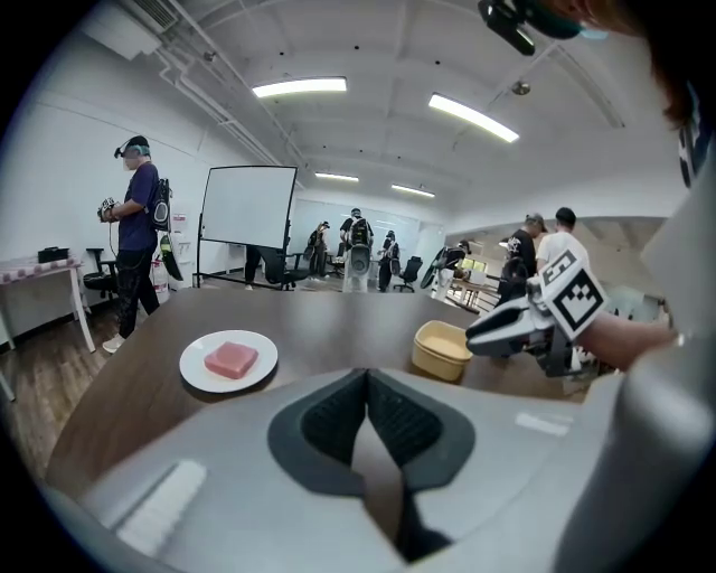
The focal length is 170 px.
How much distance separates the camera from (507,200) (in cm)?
306.6

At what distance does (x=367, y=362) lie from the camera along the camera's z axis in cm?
30.1

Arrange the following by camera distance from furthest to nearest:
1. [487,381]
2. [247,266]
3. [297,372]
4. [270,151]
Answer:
[270,151]
[247,266]
[487,381]
[297,372]

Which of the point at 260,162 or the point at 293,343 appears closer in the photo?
the point at 293,343

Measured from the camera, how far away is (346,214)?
494.5 cm

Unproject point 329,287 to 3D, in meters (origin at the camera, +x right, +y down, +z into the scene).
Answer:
(-0.750, 0.026, 3.920)

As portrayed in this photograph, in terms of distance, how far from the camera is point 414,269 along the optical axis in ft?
15.67

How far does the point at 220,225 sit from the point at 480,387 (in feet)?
8.33

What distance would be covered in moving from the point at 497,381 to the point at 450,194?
6314mm

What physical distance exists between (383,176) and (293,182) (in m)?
4.26

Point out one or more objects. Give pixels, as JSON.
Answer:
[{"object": "container", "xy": [442, 348]}]

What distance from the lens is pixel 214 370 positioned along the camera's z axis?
180mm

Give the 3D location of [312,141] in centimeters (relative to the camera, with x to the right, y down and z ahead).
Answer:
(-135.8, -403.7, 376.8)

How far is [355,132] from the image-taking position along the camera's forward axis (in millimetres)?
3301

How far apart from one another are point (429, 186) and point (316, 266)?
4449 millimetres

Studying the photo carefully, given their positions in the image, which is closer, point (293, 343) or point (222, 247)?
point (293, 343)

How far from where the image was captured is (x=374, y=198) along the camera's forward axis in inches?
195.37

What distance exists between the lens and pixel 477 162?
10.717ft
